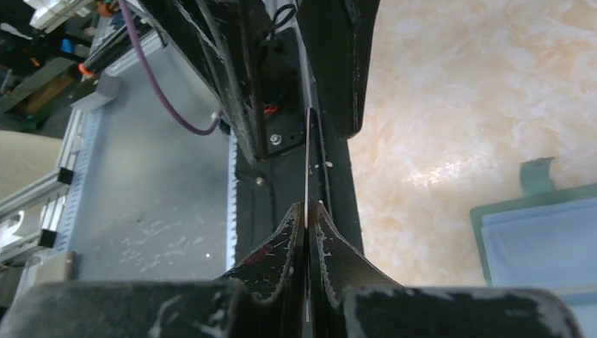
Depth estimate for point [34, 157], please.
A. 35 cm B. 272 cm C. 138 cm D. 70 cm
C. 138 cm
Quick one: depth of point [410, 133]?
A. 20 cm B. 122 cm C. 37 cm D. 67 cm
C. 37 cm
Verify: point [15, 248] has smaller depth from the camera than point [454, 224].
A. Yes B. No
B. No
Is point [269, 187] nearer than 60 cm to the camera or not?
A. Yes B. No
A. Yes
Note to self: check how much farther point [139, 227] is from the camera than point [550, 19].
A. 7 cm B. 21 cm C. 14 cm D. 10 cm
B. 21 cm
What's the straight distance from point [454, 224] over to point [34, 157]?
A. 591 cm B. 152 cm C. 239 cm D. 376 cm
B. 152 cm
